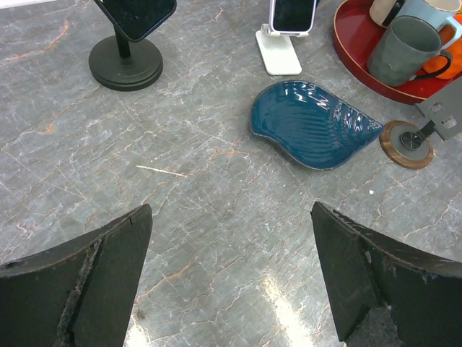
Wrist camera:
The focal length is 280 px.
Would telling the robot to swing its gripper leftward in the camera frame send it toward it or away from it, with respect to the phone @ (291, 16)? Away from it
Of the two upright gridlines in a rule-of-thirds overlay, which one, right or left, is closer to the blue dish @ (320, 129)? Right
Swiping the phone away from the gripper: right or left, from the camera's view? Right
